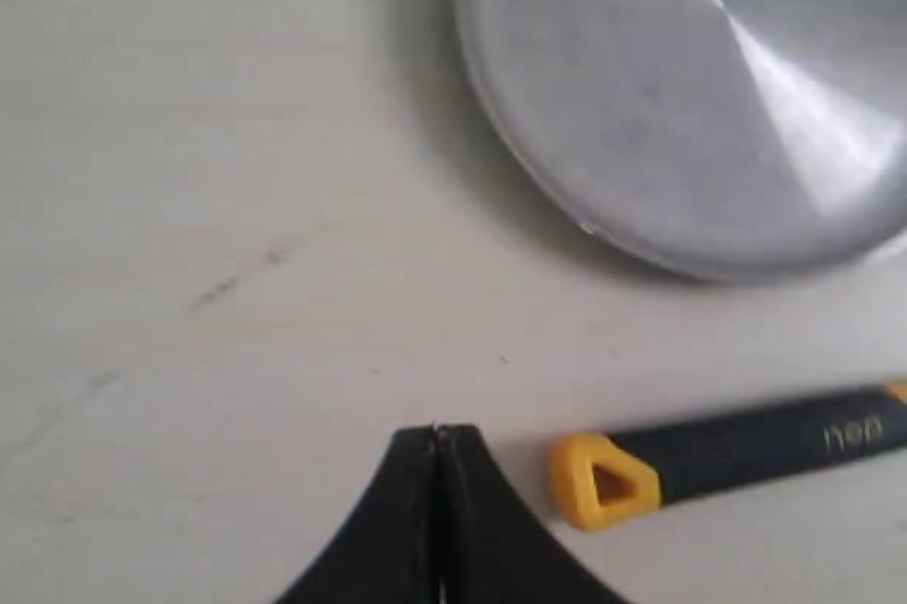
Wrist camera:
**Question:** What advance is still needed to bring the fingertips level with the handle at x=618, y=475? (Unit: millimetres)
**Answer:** 128 mm

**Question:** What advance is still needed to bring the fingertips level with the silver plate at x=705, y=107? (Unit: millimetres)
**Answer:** 227 mm

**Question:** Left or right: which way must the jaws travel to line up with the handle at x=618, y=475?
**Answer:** right

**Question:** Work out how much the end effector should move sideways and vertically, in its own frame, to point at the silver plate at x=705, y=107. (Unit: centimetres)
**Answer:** right: 12.0 cm and up: 3.1 cm

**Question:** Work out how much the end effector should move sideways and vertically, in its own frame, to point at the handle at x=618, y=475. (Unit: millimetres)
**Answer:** right: 69 mm and down: 88 mm

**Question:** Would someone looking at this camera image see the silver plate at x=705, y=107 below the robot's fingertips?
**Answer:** no

